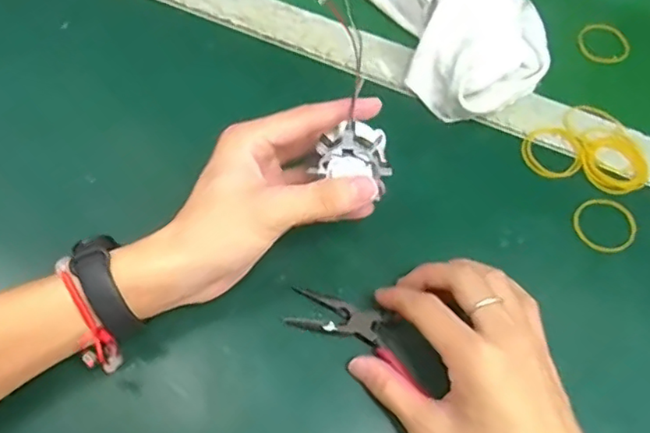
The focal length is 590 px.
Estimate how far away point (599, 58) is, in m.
0.466
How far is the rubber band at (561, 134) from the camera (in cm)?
40.7
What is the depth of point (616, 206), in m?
0.383
